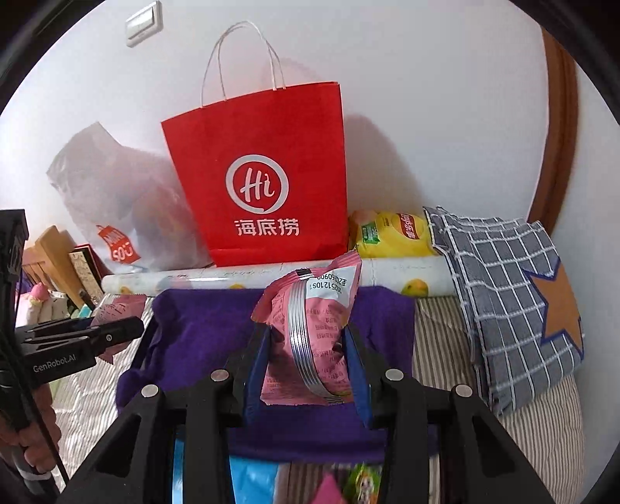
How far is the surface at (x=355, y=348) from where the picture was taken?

around 9 cm

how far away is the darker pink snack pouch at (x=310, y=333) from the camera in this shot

around 11 cm

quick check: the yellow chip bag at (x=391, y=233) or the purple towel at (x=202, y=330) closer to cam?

the purple towel

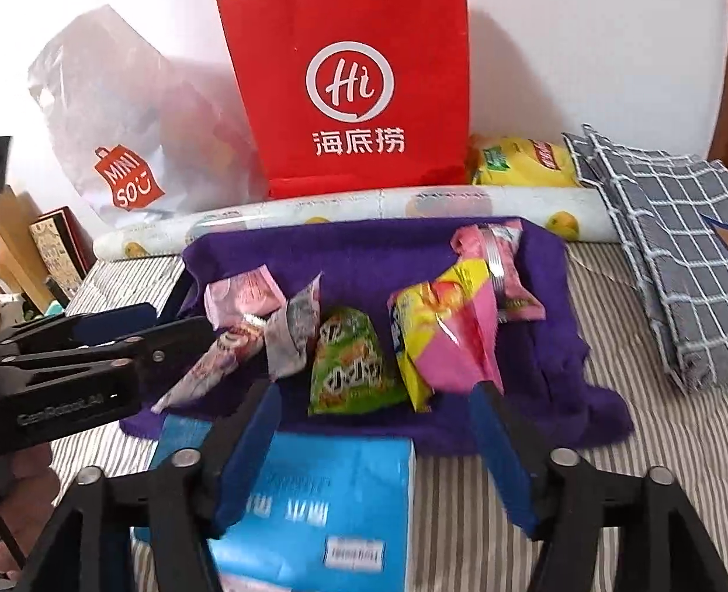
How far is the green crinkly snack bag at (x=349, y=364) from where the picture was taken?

around 22 cm

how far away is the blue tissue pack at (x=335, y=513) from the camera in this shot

around 15 cm

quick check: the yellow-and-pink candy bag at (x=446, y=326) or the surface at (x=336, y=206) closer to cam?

the yellow-and-pink candy bag at (x=446, y=326)

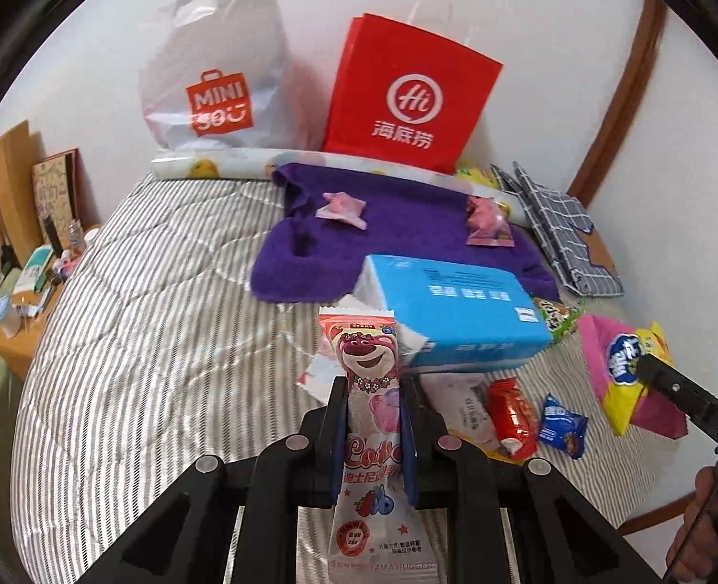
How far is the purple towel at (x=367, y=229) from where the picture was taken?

around 35 cm

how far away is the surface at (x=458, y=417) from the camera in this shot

around 18 cm

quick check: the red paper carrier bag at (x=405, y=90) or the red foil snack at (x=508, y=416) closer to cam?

the red foil snack

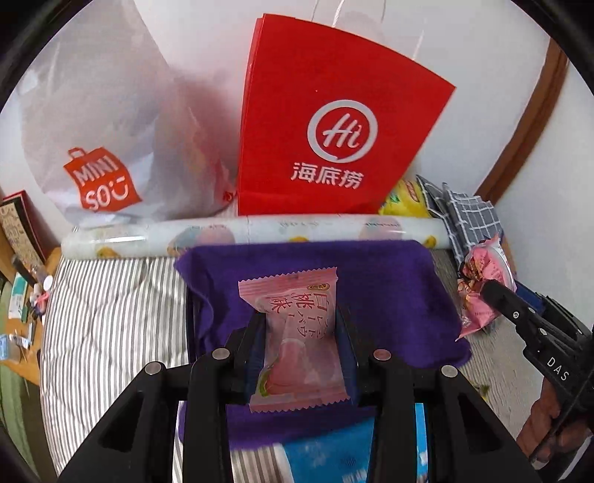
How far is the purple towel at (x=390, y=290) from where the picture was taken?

around 30 cm

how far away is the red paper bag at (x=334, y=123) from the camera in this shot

around 22 cm

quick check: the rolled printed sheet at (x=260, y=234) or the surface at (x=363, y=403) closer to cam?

the surface at (x=363, y=403)

